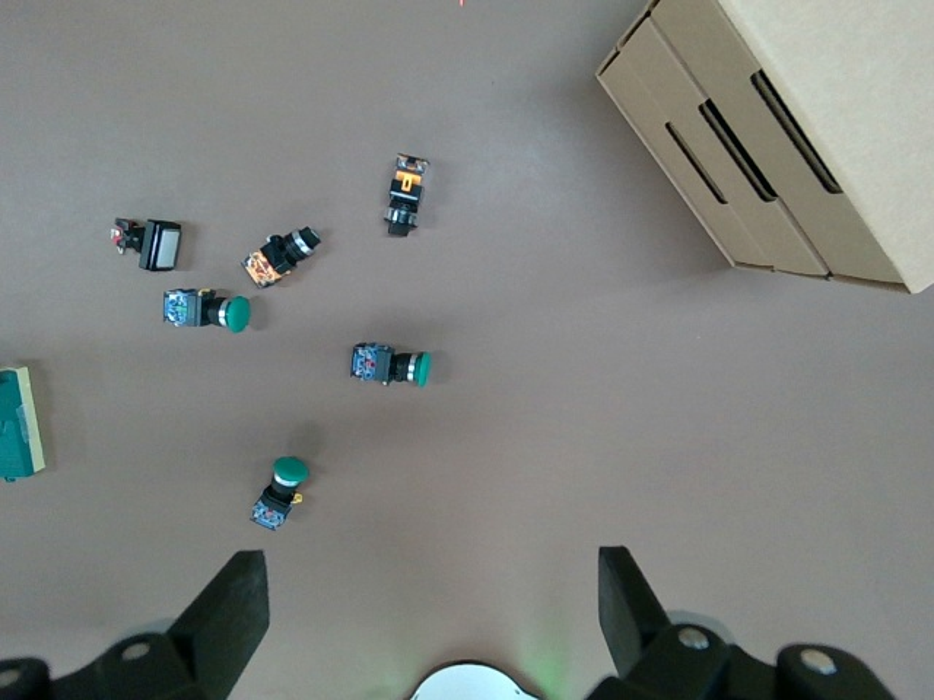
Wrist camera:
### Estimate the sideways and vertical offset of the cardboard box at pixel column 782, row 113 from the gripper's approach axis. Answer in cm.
You'd move 19.5 centimeters right and 17.9 centimeters up.

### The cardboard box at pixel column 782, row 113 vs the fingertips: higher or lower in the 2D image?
The cardboard box at pixel column 782, row 113 is higher in the 2D image.

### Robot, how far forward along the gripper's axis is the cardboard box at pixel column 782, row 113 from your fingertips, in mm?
183 millimeters.

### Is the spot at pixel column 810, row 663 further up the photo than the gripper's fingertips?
No.

